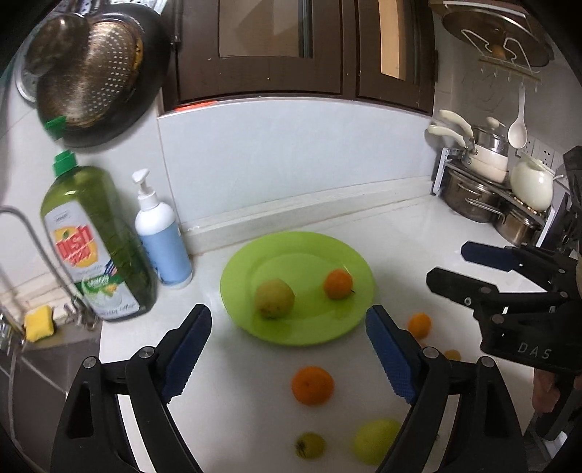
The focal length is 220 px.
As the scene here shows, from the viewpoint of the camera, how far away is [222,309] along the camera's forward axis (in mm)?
292

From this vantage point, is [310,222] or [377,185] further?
[377,185]

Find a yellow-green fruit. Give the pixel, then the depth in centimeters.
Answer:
[274, 298], 25.2 centimeters

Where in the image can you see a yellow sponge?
(39,322)

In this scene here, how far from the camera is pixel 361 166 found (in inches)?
17.88

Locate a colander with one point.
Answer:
[87,73]

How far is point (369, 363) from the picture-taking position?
224 millimetres

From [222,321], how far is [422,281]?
12.60 inches

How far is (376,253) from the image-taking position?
1.261 feet

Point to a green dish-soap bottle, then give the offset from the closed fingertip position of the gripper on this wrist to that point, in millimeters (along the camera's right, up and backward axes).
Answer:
(98, 239), offset (-215, 43, -54)

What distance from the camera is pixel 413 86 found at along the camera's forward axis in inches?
17.57

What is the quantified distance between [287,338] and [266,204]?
253 millimetres

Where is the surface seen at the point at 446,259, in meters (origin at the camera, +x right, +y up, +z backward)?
(0.315, -0.024, -0.364)

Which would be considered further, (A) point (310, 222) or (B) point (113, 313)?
(A) point (310, 222)

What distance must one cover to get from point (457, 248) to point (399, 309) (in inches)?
10.13

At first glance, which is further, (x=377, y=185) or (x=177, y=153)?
(x=377, y=185)

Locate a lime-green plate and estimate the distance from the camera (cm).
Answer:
(291, 243), 38.4 cm

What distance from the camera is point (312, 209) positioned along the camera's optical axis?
1.460ft

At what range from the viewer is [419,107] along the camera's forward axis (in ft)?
1.64

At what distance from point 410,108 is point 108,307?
82.3cm

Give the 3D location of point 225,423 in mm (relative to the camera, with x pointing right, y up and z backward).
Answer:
(-64, -181, -170)

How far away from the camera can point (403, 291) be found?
308 millimetres

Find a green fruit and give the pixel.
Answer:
[374, 440]
